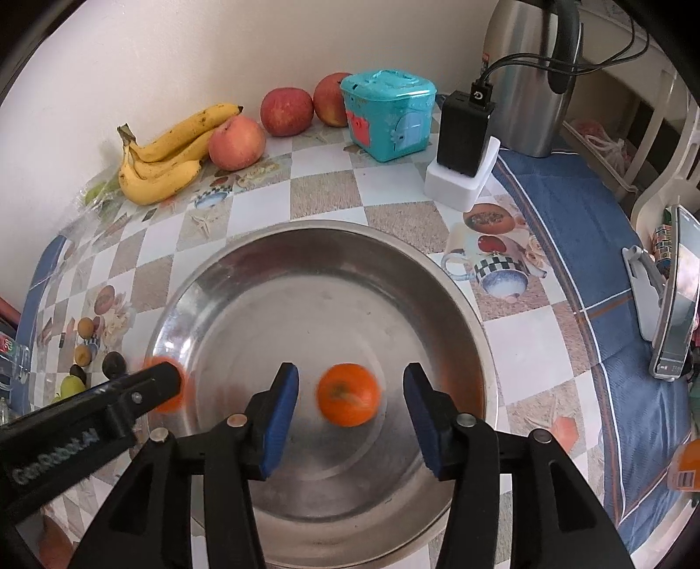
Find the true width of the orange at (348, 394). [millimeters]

Probably around 36 millimeters.

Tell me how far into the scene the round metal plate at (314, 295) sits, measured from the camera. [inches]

Depth: 7.7 inches.

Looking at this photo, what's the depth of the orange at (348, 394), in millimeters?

The depth is 134 millimeters.

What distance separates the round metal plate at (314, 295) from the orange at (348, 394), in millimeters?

My estimate is 85 millimeters.

